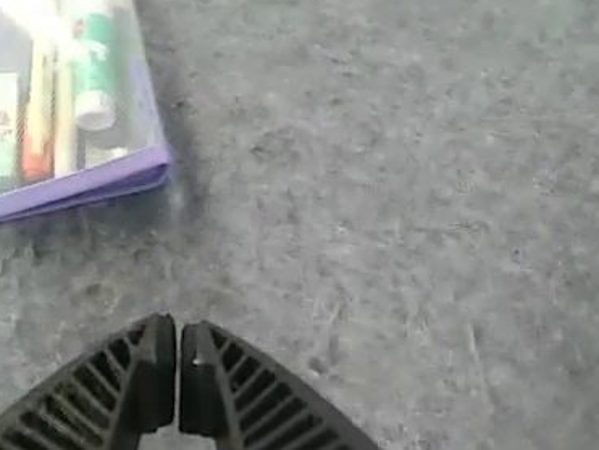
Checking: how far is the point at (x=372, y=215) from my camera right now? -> 13.5 in.
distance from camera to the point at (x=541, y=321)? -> 12.6 in.
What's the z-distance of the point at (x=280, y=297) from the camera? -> 13.0 in.
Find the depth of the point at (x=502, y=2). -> 15.1 in.
